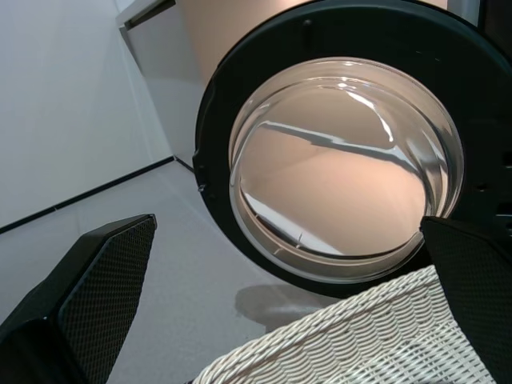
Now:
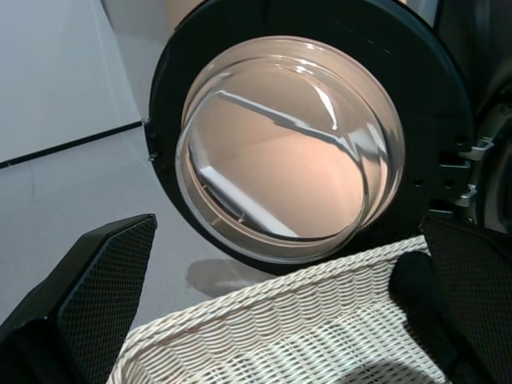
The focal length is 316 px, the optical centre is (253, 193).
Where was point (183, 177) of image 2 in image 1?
[237, 205]
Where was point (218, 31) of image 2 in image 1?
[261, 61]
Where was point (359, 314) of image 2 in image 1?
[438, 331]
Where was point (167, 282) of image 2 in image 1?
[216, 312]
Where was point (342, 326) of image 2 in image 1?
[423, 346]
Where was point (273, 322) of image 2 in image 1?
[350, 345]
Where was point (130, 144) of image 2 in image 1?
[164, 179]
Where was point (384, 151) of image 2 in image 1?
[443, 159]
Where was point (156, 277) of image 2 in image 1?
[204, 307]
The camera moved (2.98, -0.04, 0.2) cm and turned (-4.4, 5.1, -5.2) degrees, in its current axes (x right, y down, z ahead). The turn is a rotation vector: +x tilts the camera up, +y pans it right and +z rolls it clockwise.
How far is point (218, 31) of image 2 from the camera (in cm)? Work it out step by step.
Match in image 1: (261, 61)
Lens distortion: small
With the camera's turn undone = (261, 61) rotated by (4.4, -5.1, 5.2) degrees = (246, 32)
Parallax in x = 246 − 218 = 28 px
Pixels from centre = 246 − 253 = -7 px
Depth = (focal length × move right − pixels from centre × move ahead) ÷ parallax = (316 × 2.98 − (-7) × 0.2) ÷ 28 = (941.68 − (-1.4)) ÷ 28 = 943.08 ÷ 28 = 33.7 cm
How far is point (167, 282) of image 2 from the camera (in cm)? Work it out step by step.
Match in image 1: (216, 312)
Lens distortion: small
With the camera's turn undone = (216, 312) rotated by (4.4, -5.1, 5.2) degrees = (179, 282)
Parallax in x = 179 − 167 = 12 px
Pixels from centre = 179 − 253 = -74 px
Depth = (focal length × move right − pixels from centre × move ahead) ÷ parallax = (316 × 2.98 − (-74) × 0.2) ÷ 12 = (941.68 − (-14.8)) ÷ 12 = 956.48 ÷ 12 = 79.7 cm
